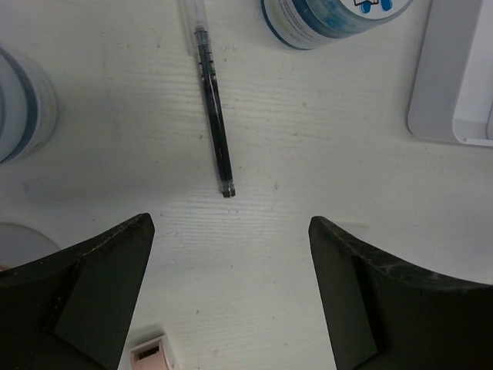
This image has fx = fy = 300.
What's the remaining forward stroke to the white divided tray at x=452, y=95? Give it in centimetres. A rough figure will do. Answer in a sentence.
Moving straight along its axis, the tool tip reaches the level of the white divided tray at x=452, y=95 after 11 centimetres.
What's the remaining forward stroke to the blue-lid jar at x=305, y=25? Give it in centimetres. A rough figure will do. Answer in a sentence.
Moving straight along its axis, the tool tip reaches the level of the blue-lid jar at x=305, y=25 after 10 centimetres.
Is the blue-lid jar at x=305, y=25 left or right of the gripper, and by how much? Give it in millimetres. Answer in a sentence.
To line the gripper up with the blue-lid jar at x=305, y=25, it needs to move 42 millimetres to the right.
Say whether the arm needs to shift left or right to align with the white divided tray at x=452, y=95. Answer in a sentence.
To center on the white divided tray at x=452, y=95, the arm must translate right.
